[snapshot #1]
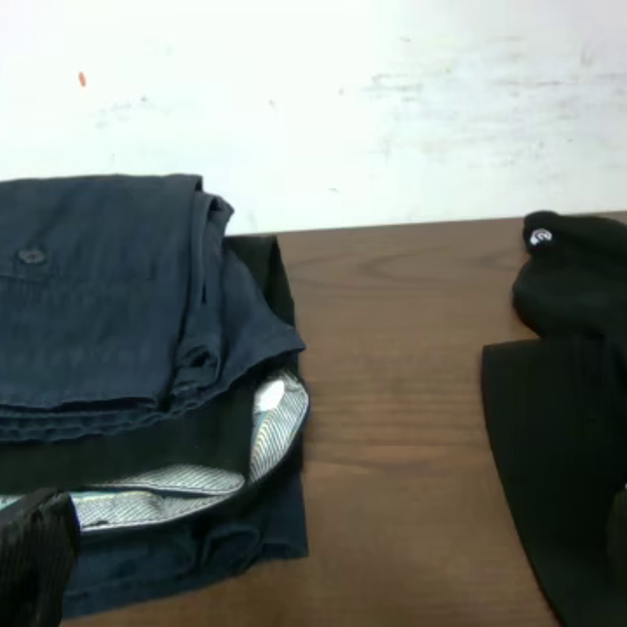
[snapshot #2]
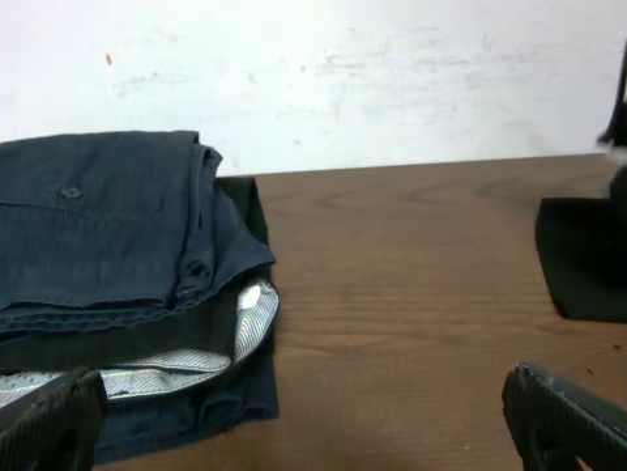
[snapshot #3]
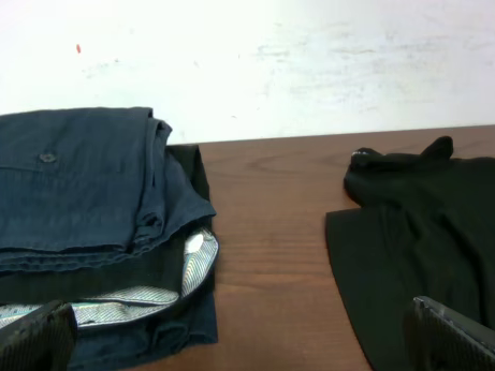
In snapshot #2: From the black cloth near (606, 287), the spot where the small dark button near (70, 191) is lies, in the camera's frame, 17.2 inches left, 3.0 inches up and 1.5 inches back.
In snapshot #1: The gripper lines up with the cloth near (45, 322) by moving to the left.
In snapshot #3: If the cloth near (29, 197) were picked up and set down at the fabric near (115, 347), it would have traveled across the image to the right.
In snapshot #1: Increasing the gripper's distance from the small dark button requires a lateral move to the right.
